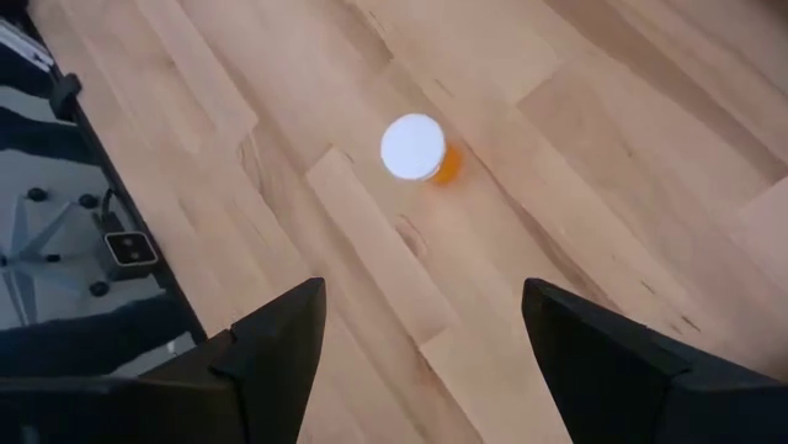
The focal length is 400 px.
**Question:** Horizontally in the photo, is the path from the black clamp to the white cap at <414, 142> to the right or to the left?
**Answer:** right

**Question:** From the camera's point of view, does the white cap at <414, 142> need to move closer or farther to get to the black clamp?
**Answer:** farther

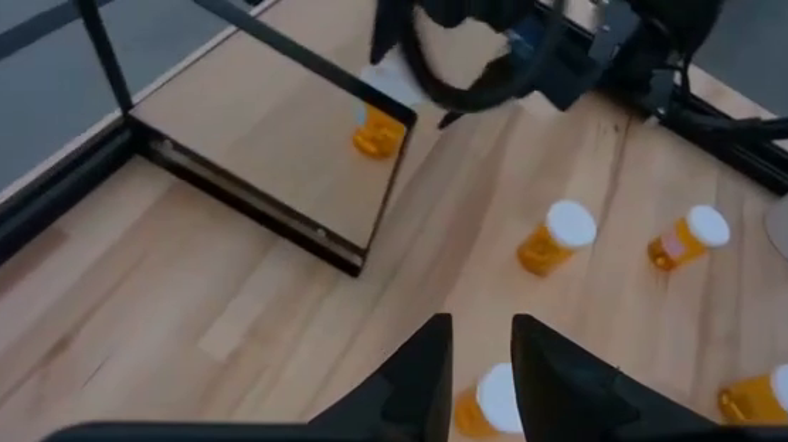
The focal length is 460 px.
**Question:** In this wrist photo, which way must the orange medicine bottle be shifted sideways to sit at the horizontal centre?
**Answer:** left

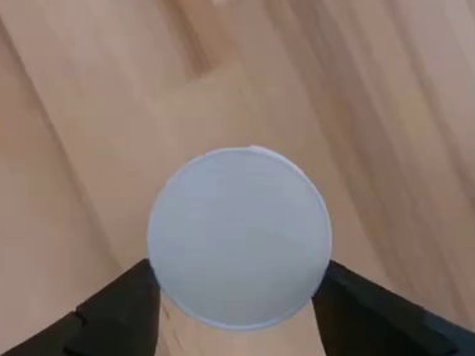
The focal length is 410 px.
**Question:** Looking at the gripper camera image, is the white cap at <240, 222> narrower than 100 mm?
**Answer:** yes

